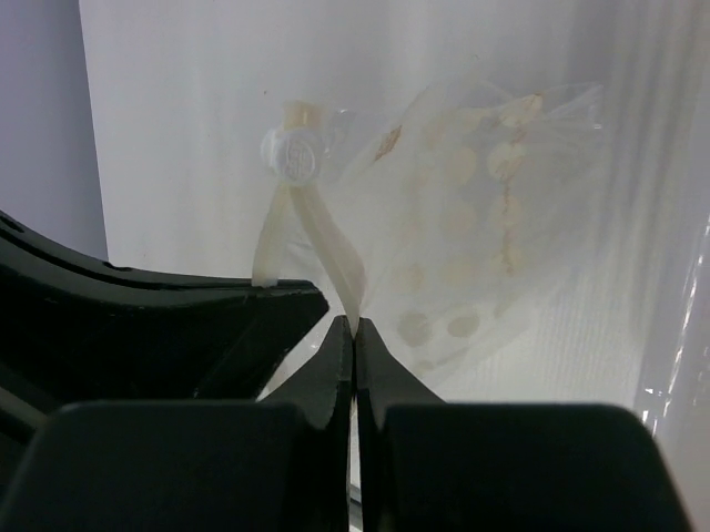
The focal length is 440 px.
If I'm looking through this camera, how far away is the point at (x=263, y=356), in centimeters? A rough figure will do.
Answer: 17 centimeters
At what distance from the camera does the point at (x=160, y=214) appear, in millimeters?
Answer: 491 millimeters
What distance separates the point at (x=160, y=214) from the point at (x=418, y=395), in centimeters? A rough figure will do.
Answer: 48 centimeters
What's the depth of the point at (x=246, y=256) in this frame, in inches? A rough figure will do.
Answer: 16 inches
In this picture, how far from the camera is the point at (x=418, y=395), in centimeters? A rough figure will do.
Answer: 8 centimeters
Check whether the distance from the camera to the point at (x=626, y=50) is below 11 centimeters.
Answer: no
